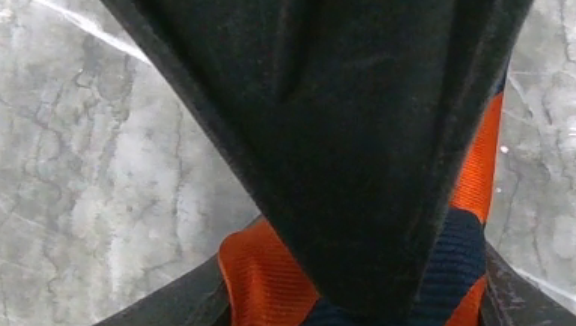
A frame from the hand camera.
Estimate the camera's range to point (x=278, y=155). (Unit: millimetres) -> 81
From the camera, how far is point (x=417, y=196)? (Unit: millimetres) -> 79
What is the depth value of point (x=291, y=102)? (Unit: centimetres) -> 7.7
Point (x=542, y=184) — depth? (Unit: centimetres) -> 15.0
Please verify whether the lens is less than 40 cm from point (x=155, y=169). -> yes
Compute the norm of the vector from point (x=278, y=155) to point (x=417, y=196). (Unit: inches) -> 0.7
